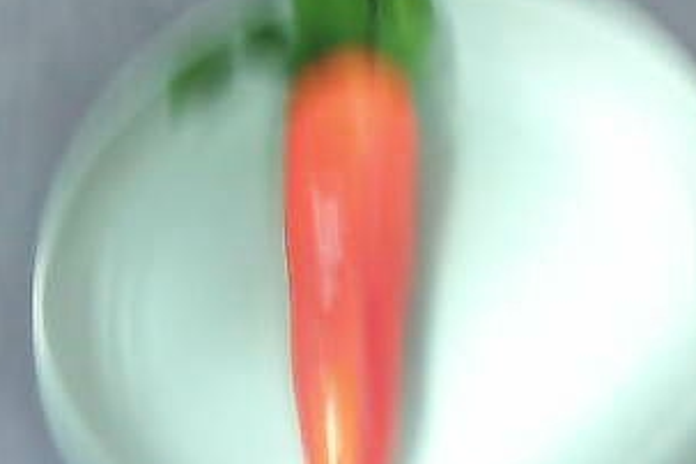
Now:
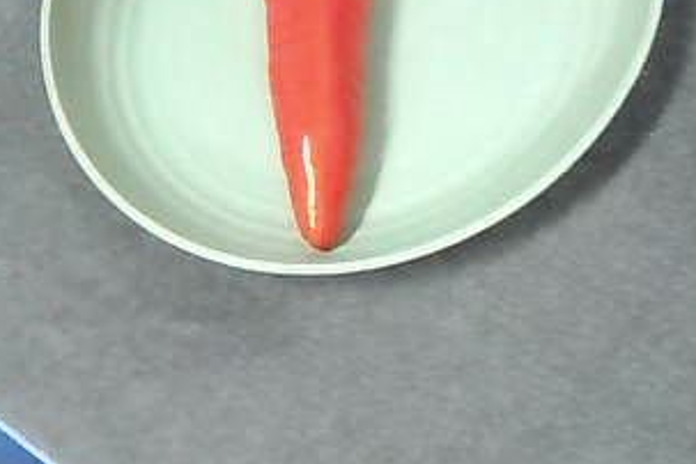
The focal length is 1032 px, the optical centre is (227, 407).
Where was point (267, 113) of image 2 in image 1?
[288, 390]
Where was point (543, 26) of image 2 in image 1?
[610, 311]
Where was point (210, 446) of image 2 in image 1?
out of view
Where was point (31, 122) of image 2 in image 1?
[19, 377]
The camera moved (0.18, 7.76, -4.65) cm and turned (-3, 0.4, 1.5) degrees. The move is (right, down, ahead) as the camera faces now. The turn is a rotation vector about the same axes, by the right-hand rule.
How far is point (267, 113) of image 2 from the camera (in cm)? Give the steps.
Same point in image 1: (288, 390)
Lens distortion: small
Corrected for the turn = (288, 390) rotated by (3, -0.4, -1.5) degrees = (280, 334)
Disparity in y = 334 - 113 = 221 px
Pixels from centre = 334 - 407 = -73 px
Depth = (focal length * move down - pixels from centre * move ahead) / disparity = (1032 * 7.76 - (-73) * (-4.65)) / 221 = (8008.32 - 339.45) / 221 = 7668.87 / 221 = 34.7 cm
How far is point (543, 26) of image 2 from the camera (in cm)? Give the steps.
Same point in image 1: (610, 311)
Lens distortion: small
Corrected for the turn = (610, 311) rotated by (3, -0.4, -1.5) degrees = (601, 247)
Disparity in y = 247 - 26 = 221 px
Pixels from centre = 247 - 407 = -160 px
Depth = (focal length * move down - pixels from centre * move ahead) / disparity = (1032 * 7.76 - (-160) * (-4.65)) / 221 = (8008.32 - 744) / 221 = 7264.32 / 221 = 32.9 cm
